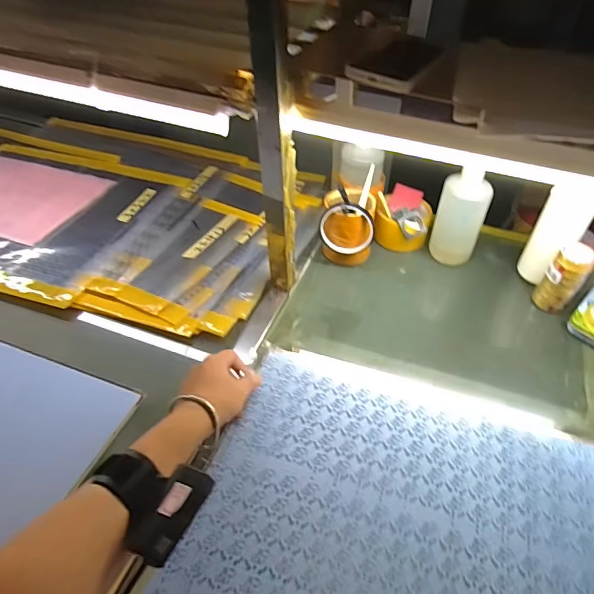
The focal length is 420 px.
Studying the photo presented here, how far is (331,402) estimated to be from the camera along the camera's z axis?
1.779ft

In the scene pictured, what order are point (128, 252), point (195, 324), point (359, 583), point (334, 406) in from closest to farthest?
point (359, 583) < point (334, 406) < point (195, 324) < point (128, 252)

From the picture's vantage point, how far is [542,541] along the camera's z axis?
426 millimetres

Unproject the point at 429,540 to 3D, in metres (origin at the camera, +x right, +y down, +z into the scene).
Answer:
(0.136, 0.250, 0.430)

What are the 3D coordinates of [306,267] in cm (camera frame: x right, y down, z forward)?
(1.8, -5.1, 71.0)

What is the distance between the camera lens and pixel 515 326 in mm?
692

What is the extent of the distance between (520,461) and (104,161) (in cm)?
91.4

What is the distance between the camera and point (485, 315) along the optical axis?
2.344 ft

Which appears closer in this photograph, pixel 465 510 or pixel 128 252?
pixel 465 510

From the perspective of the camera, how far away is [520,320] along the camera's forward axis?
2.247 feet

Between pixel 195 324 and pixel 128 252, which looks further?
pixel 128 252

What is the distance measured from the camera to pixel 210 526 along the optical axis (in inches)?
17.63

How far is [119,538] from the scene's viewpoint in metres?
0.34

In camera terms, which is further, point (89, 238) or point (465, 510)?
point (89, 238)

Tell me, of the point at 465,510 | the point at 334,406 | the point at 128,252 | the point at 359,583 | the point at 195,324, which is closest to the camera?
the point at 359,583

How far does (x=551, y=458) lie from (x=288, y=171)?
461mm

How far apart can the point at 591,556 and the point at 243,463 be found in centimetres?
37.2

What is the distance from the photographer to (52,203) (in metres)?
0.79

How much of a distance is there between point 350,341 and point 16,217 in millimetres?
624

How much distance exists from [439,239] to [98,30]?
153.4cm

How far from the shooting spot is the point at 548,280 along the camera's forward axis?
0.61m

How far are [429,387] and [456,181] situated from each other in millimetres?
315

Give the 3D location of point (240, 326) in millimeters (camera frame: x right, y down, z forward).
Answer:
(-81, 42, 626)
